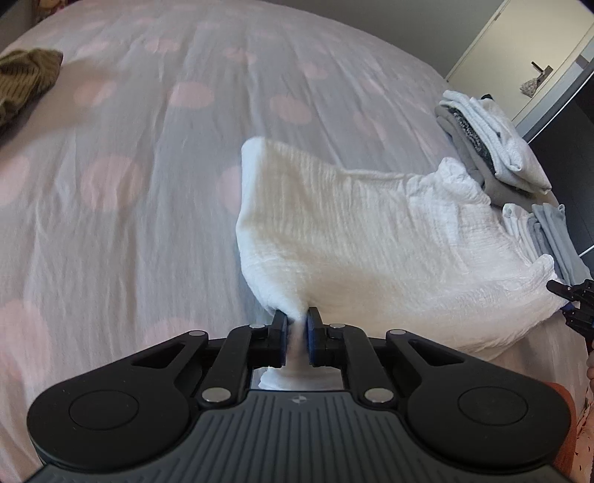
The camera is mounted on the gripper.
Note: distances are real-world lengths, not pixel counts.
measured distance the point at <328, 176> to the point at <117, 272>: 22.8 centimeters
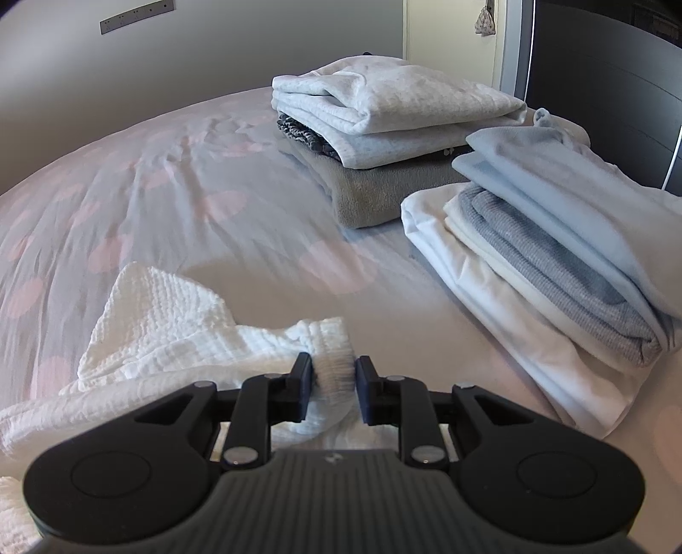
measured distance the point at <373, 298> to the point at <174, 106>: 182.3 centimeters
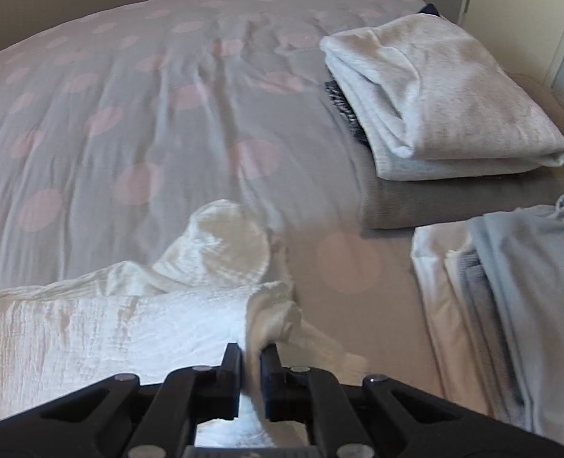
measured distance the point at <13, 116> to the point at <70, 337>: 56.2 centimeters
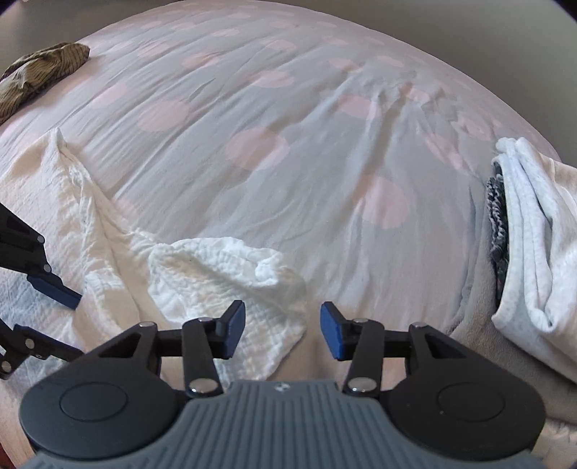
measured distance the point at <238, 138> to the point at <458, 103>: 52.4 centimeters
